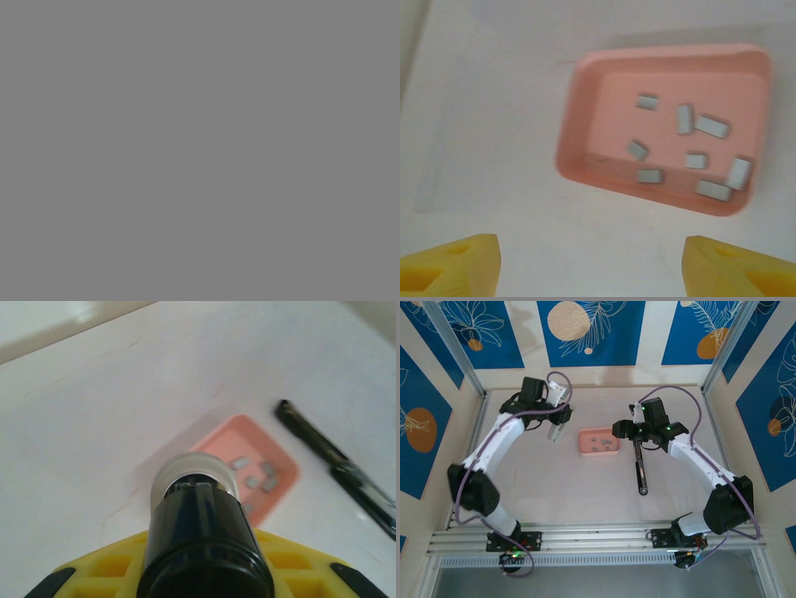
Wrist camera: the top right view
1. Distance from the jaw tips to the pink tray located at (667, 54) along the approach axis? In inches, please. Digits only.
8.3
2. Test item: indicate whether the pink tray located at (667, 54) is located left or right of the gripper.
right
